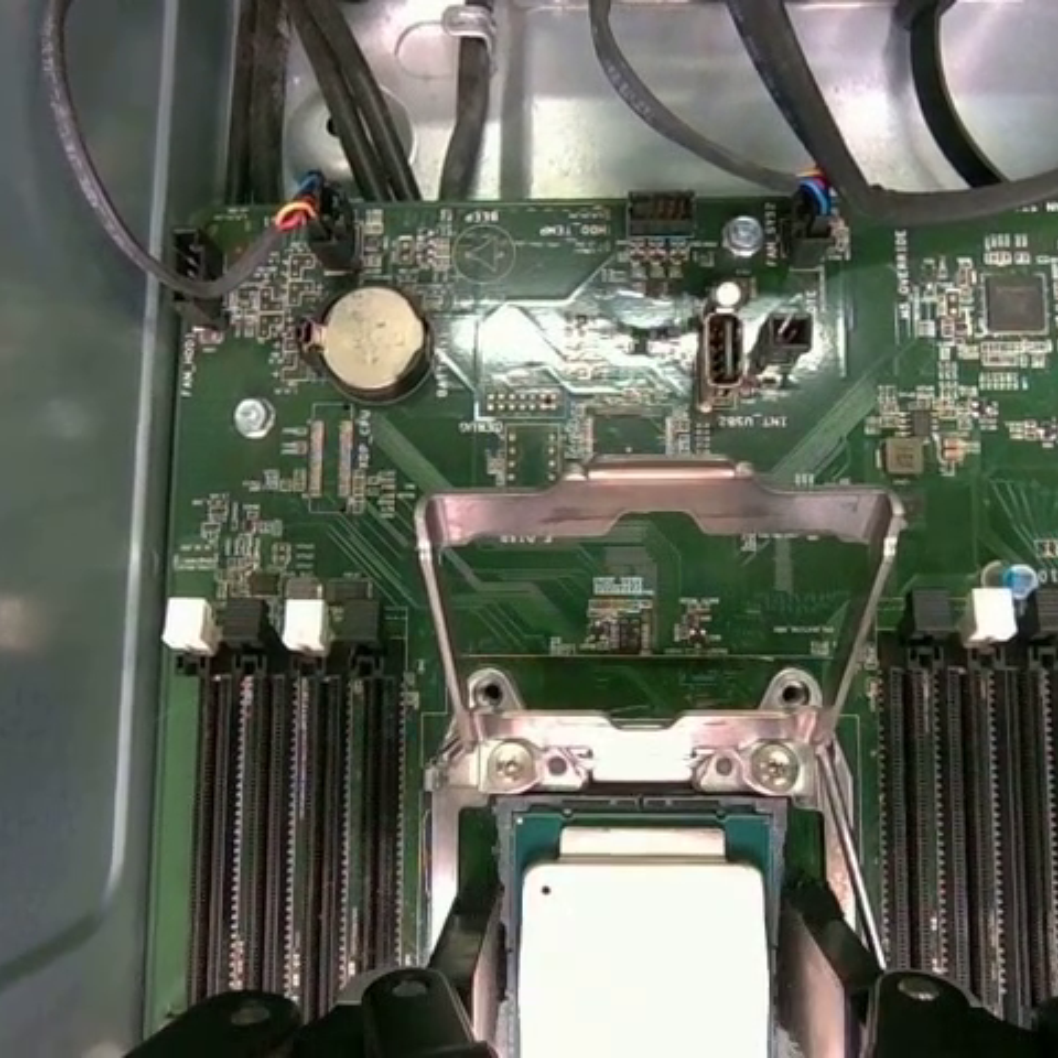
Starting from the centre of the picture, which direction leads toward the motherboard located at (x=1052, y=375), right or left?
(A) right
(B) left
(A)
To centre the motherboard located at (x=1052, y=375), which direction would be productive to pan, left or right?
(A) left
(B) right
(B)
